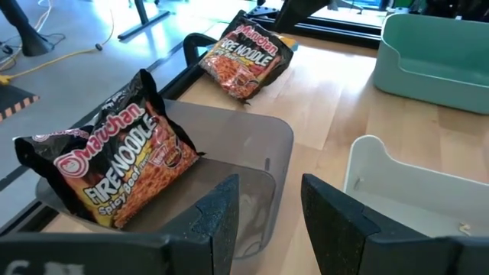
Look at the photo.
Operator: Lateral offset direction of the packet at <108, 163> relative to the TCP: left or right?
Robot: Left
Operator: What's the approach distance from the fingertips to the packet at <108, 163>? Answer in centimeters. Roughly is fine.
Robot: About 10 cm
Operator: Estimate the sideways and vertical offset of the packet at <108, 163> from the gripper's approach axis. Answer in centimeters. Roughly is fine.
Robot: 13 cm left / 4 cm down
